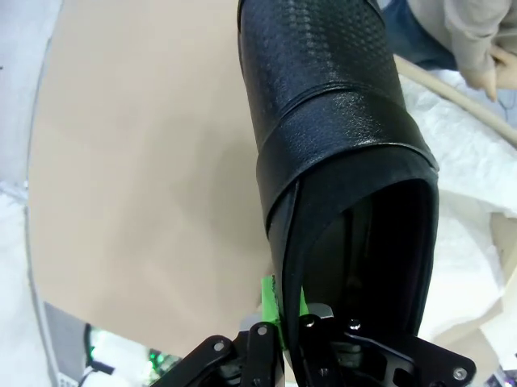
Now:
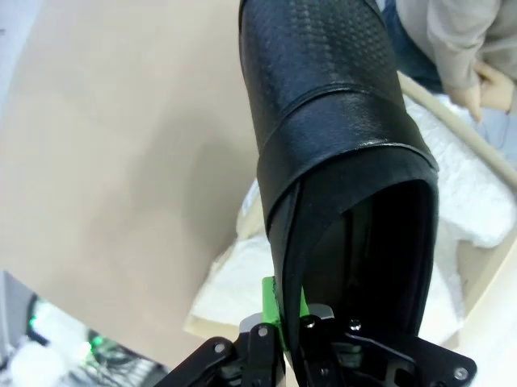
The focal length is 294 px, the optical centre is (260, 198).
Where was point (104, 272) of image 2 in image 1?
[165, 294]
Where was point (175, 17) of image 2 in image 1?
[197, 40]
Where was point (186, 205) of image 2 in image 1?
[239, 221]
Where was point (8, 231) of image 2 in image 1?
[57, 272]
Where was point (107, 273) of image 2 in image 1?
[167, 295]
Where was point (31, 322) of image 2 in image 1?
[92, 352]
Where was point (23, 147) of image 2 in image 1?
[60, 189]
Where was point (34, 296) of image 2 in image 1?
[87, 326]
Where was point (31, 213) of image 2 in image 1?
[80, 251]
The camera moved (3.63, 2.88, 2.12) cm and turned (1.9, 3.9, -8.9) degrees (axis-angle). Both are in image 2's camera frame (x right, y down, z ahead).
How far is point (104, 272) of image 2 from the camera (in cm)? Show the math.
In image 1: (165, 294)
Lens distortion: too large to triangulate
Depth ≈ 41.6 cm
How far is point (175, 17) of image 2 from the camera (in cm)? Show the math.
In image 1: (197, 40)
Lens distortion: too large to triangulate
Depth ≈ 31.7 cm
